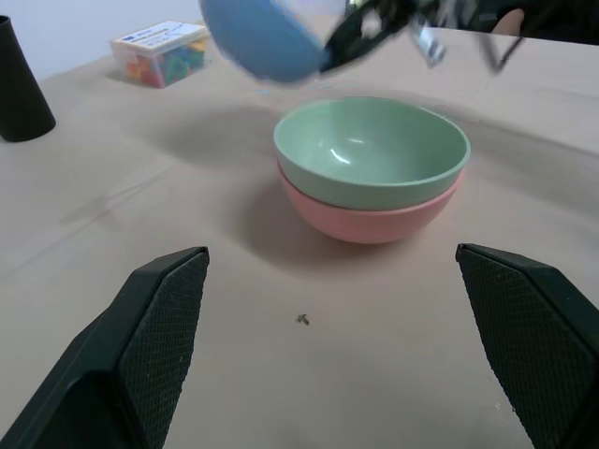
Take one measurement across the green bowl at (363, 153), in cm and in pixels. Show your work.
True size: about 12.9 cm
Endpoints: (278, 153), (470, 153)
Apparent size = 470 - 278 = 192 px
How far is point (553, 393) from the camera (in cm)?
6.5
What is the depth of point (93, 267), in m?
0.295
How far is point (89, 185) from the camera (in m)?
0.379
